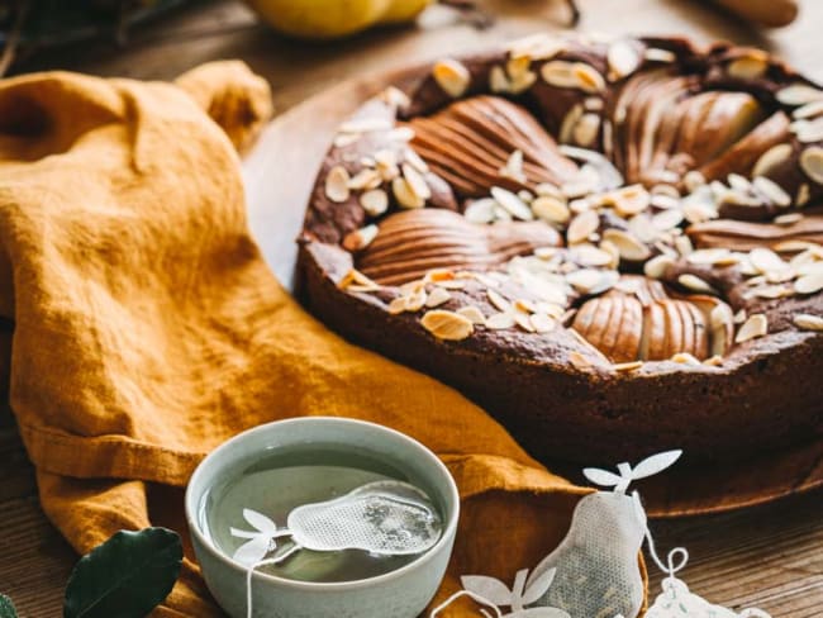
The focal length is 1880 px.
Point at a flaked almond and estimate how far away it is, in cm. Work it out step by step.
Position in the image: (572, 76)
Endpoints: (541, 69), (604, 82)
Span in pixels = √((604 − 541)² + (82 − 69)²) = 64 px
Physical span ≈ 2.7 cm
Distance from the camera = focal length × physical span / span in pixels = 1880 × 2.7 / 64 = 79.3 cm
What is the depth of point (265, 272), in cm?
72.9
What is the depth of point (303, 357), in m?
0.678
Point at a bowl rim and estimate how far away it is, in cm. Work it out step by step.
Position in the image: (323, 585)
Endpoints: (184, 504), (457, 509)
Span in pixels = √((457 − 184)² + (509 − 504)²) = 273 px
Physical span ≈ 8.4 cm
Distance from the camera = focal length × physical span / span in pixels = 1880 × 8.4 / 273 = 57.8 cm
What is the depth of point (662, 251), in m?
0.722
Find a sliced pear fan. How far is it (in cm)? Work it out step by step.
Position in the image: (446, 243)
Endpoints: (357, 256), (557, 233)
Span in pixels = √((557 − 357)² + (256 − 233)²) = 201 px
Physical span ≈ 7.6 cm
Distance from the camera = focal length × physical span / span in pixels = 1880 × 7.6 / 201 = 71.1 cm
